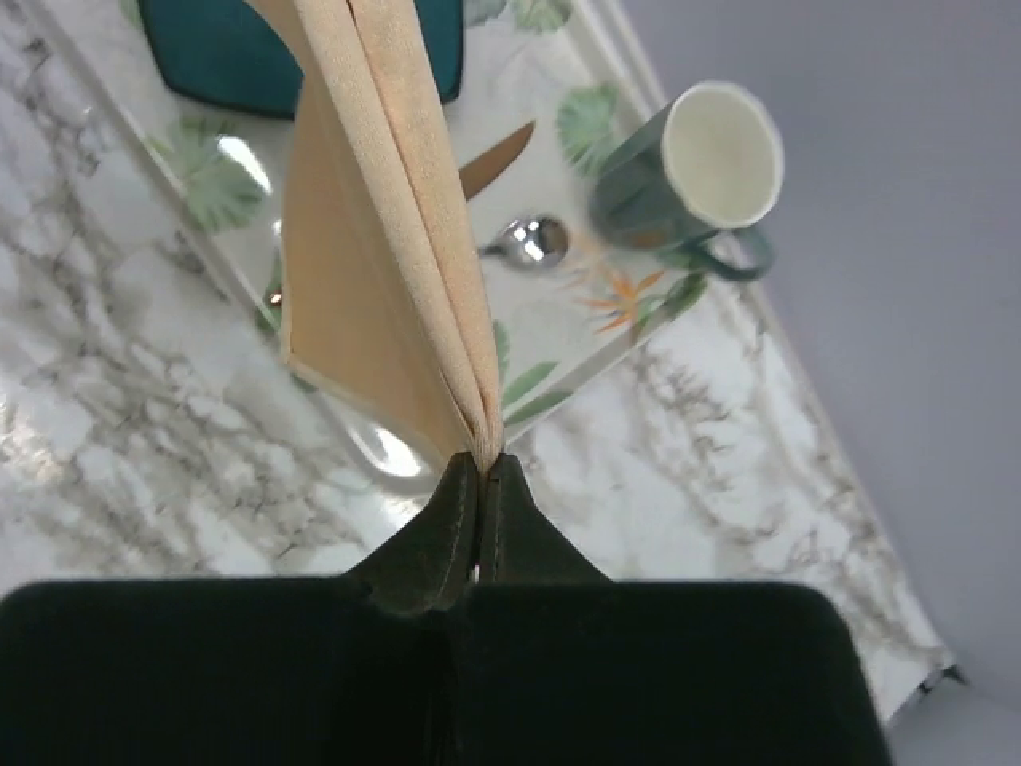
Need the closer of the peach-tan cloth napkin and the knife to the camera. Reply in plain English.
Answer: For the peach-tan cloth napkin versus the knife, closer to the camera is the peach-tan cloth napkin.
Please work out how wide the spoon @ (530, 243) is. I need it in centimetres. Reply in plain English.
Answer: A grasp on the spoon @ (530, 243) requires a jaw opening of about 3.3 cm.
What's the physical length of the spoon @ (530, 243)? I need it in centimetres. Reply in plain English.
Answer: From one end to the other, the spoon @ (530, 243) is roughly 5.3 cm.
